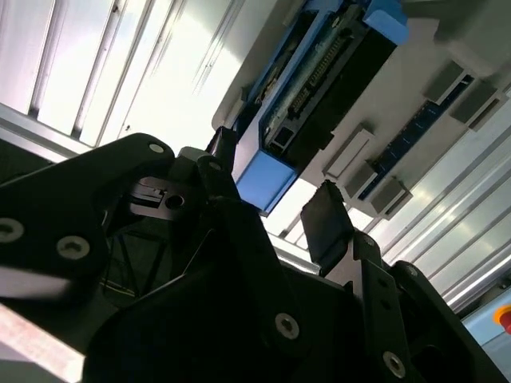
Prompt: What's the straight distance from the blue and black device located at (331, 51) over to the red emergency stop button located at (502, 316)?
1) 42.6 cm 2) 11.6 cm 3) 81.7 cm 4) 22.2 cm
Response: 1)

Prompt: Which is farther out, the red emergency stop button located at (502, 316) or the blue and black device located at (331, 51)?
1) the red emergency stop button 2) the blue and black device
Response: 1)

